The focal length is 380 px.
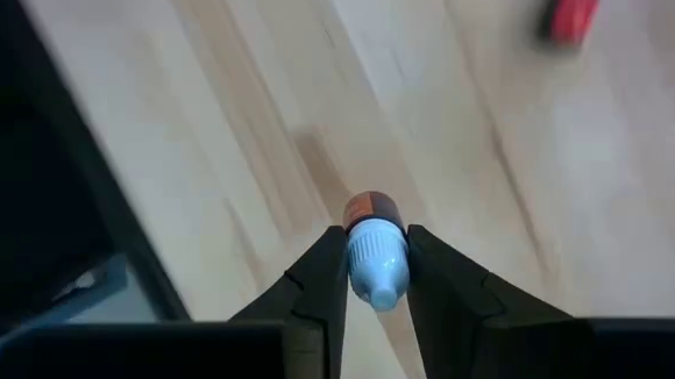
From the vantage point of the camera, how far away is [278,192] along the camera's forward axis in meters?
0.19

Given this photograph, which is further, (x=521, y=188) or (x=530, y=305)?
(x=521, y=188)

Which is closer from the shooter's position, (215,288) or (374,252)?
(374,252)

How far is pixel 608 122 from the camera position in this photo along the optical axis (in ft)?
0.51

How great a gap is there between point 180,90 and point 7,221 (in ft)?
0.43

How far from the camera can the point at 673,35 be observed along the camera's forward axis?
14.4 cm

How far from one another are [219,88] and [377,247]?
0.427ft

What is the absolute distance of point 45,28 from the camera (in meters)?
0.20

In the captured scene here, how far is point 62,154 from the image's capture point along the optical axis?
0.673 feet

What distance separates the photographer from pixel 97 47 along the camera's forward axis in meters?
0.19

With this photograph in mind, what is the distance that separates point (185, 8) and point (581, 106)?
0.602ft

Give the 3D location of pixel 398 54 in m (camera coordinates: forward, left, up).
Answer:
(0.166, -0.027, 0.060)

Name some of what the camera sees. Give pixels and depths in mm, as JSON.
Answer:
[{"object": "small bottle", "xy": [375, 254], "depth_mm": 91}]

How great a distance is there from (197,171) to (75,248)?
3.48 inches

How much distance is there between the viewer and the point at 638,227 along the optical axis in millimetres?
160

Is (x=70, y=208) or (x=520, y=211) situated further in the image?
(x=70, y=208)

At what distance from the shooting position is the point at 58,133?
0.20m

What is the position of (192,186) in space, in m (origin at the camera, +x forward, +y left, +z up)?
(0.199, 0.075, 0.002)
